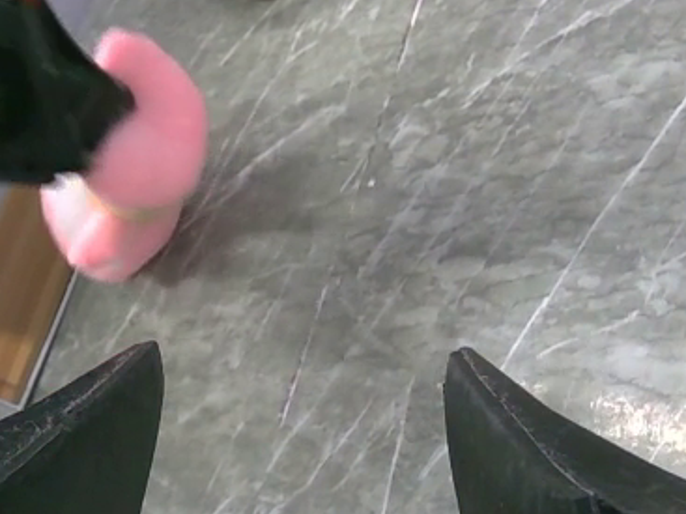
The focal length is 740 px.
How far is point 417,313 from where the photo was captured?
1.222 ft

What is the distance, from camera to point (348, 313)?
0.403m

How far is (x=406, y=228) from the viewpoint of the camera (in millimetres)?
400

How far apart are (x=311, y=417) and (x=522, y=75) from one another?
0.699 feet

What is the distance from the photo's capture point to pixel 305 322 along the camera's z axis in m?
0.420

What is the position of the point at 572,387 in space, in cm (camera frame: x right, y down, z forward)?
(9.6, 5.5, 30.7)

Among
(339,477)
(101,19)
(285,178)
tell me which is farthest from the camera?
(101,19)

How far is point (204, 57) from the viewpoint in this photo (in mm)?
618

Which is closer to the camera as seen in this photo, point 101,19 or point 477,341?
point 477,341

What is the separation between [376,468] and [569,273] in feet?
0.421

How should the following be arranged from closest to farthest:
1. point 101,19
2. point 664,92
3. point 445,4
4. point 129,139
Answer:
point 664,92, point 129,139, point 445,4, point 101,19

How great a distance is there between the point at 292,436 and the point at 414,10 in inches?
10.78

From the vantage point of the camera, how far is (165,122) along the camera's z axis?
1.341 ft

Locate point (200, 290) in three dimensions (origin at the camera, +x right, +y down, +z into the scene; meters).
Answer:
(-0.096, 0.023, 0.493)

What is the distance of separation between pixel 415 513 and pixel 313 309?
0.135 meters

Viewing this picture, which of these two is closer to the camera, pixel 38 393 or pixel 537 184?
pixel 537 184

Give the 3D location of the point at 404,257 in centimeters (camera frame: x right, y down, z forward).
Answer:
(3.2, 0.0, 39.3)

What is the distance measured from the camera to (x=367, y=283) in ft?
1.320

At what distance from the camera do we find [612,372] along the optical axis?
30.0cm

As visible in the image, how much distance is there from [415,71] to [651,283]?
20.4 centimetres

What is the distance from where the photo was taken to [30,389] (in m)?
0.579

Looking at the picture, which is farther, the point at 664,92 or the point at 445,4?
the point at 445,4

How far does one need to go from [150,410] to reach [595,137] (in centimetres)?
27.6
